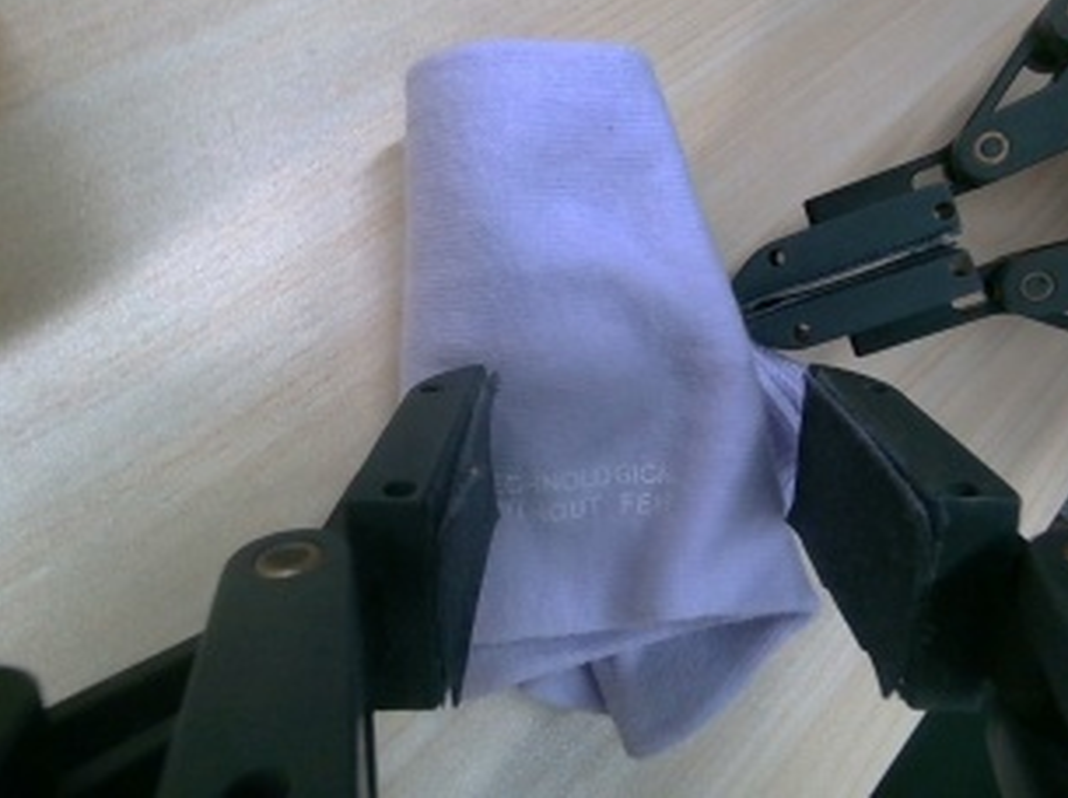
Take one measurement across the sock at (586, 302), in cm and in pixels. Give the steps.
True span ≈ 9.1 cm
Endpoints: (534, 42), (675, 738)
Span in the image = √((675 - 534)² + (738 - 42)²) = 710 px
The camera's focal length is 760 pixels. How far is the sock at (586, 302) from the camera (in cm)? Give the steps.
Depth = focal length · true span / span in the image = 760 · 9.1 / 710 = 9.7 cm
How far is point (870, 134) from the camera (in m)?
0.174
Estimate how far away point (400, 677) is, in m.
0.067
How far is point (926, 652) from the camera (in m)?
0.068
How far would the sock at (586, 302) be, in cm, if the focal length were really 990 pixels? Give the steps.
Depth = focal length · true span / span in the image = 990 · 9.1 / 710 = 12.7 cm
